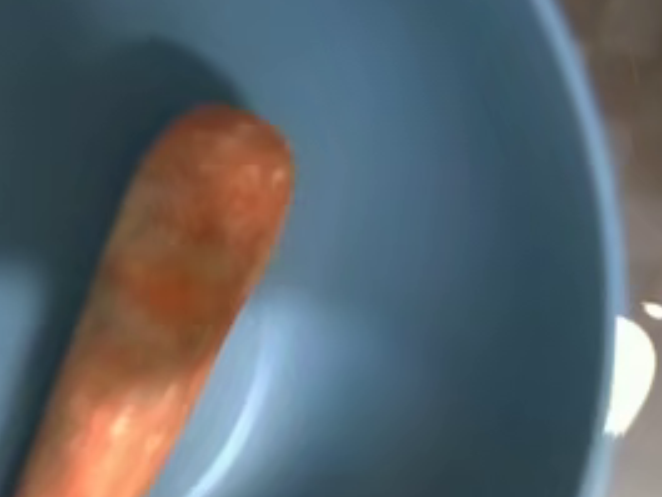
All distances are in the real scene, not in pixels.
The distance from the point at <415, 143> to the point at <41, 495> is 3.5 inches.
Along the camera's viewing axis, the point at <415, 143> is 5.7 inches out.
From where the picture was taken, the point at <563, 146> is about 5.0 inches away.
